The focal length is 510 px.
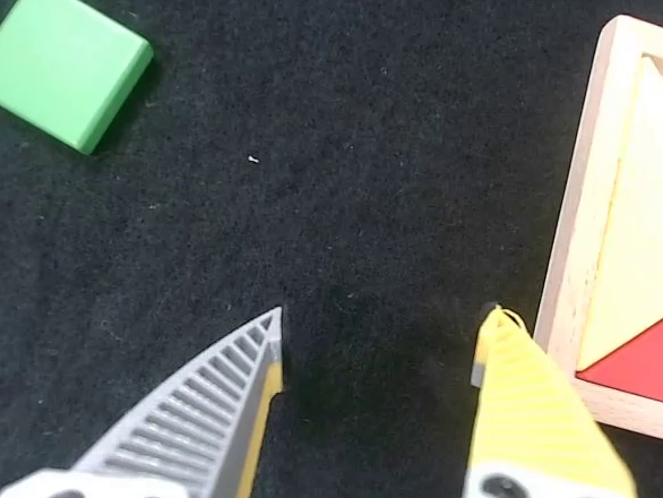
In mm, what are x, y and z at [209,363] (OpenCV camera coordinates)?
(-26, 24, 109)

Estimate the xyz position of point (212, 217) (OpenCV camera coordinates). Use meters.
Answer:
(-0.034, -0.009, 0.146)

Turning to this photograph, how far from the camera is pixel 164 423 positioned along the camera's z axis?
0.091m

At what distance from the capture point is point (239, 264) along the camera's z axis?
14.6 cm

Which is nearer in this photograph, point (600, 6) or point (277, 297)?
point (277, 297)

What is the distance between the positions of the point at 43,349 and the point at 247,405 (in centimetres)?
7.3

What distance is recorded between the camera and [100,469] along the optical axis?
0.263 feet

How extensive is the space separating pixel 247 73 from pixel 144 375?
9.1 centimetres

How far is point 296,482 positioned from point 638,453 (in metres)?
0.101

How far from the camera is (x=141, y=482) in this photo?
7.4 centimetres

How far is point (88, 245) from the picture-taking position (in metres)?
0.142

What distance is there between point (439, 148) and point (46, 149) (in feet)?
0.373

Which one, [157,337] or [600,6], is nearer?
[157,337]

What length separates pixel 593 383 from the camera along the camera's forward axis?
0.153 meters

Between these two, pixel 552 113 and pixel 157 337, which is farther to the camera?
pixel 552 113

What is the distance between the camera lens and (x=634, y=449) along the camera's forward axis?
156 millimetres

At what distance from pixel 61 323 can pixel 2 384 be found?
0.022 m

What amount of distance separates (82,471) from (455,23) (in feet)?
0.506

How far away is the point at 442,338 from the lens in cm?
15.1

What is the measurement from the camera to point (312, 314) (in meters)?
0.147

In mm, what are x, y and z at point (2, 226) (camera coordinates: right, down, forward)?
(-91, -6, 140)
